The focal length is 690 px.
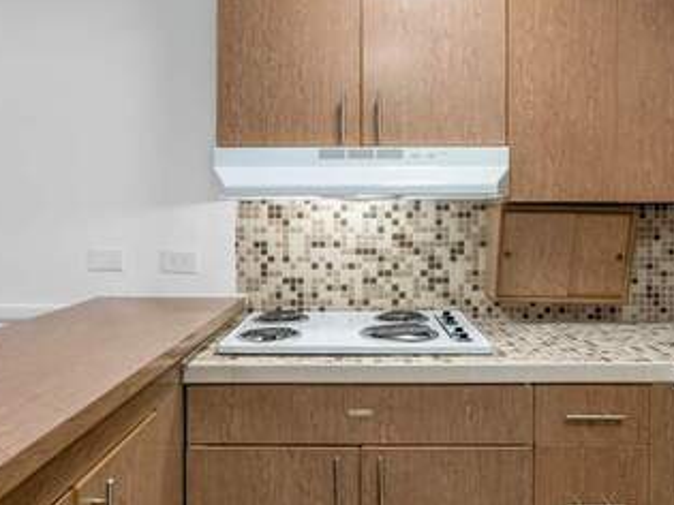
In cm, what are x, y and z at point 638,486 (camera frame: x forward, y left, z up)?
(179, -78, -60)

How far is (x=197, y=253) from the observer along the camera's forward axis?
8.35 ft

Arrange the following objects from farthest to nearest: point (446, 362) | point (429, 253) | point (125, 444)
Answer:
point (429, 253)
point (446, 362)
point (125, 444)

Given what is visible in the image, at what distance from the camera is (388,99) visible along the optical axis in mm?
2063

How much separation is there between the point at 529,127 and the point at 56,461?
1.54 metres

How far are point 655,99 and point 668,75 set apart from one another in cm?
8

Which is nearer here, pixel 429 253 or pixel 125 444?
pixel 125 444

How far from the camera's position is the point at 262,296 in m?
2.49

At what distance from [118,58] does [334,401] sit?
152 cm

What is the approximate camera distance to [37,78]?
2.53m

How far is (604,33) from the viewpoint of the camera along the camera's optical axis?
2.03 meters

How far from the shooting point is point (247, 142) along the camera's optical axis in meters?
2.08

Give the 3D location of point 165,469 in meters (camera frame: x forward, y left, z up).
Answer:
(1.70, 0.41, -0.52)

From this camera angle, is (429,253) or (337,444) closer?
(337,444)

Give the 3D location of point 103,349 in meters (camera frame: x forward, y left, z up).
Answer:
(1.66, 0.55, -0.23)

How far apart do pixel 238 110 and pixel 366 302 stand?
2.67ft

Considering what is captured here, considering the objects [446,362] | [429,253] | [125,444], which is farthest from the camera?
[429,253]

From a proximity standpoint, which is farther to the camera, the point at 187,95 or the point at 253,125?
the point at 187,95

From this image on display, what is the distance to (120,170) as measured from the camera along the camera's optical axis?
2552mm

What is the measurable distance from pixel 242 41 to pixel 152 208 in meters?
0.78

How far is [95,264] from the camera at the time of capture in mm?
2574

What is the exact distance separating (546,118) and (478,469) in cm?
103

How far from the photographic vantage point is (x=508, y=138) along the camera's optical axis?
206cm
